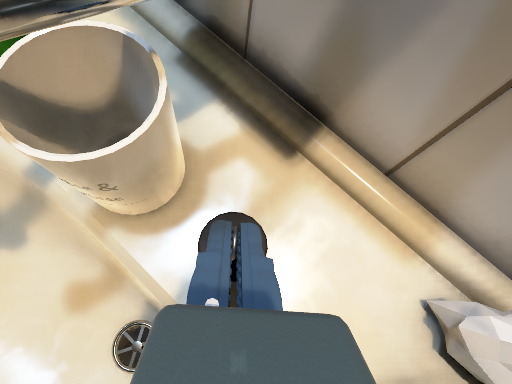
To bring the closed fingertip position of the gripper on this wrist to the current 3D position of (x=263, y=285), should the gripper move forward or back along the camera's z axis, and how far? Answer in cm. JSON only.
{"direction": "back", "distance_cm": 5.8}

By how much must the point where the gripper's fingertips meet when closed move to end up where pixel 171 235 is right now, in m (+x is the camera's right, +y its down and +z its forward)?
(-0.046, 0.006, 0.037)

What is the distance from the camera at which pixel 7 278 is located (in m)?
0.278

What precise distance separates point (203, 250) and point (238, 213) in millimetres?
30

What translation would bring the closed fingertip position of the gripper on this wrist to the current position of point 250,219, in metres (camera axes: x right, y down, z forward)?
(0.009, -0.008, 0.010)

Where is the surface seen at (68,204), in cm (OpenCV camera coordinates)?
(-13.3, 0.9, 20.9)

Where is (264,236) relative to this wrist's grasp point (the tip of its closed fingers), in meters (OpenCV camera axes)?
(0.017, 0.002, 0.008)

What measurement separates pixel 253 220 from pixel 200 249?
0.115ft

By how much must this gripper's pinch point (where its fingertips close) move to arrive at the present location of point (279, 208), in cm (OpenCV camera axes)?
(2.9, -1.2, 5.2)

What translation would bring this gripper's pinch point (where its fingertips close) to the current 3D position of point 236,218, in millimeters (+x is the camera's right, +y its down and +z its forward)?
(1, -9, 9)

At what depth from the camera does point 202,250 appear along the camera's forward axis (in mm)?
167

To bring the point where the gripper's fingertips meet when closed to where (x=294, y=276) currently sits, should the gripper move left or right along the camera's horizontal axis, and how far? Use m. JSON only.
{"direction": "right", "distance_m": 0.039}

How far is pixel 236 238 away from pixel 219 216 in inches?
0.97

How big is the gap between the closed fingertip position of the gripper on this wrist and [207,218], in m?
0.049

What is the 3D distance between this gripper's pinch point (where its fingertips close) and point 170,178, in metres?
0.054

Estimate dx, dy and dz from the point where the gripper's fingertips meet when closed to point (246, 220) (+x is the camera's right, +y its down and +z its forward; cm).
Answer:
(0.6, -0.7, 0.9)

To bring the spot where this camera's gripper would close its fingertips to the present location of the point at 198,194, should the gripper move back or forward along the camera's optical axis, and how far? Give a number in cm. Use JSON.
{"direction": "forward", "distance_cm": 4.8}

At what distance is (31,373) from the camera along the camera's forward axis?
26.5 cm

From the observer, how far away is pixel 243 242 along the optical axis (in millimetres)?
141

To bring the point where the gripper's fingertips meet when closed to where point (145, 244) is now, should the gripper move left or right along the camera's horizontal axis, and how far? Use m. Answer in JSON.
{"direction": "left", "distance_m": 0.062}
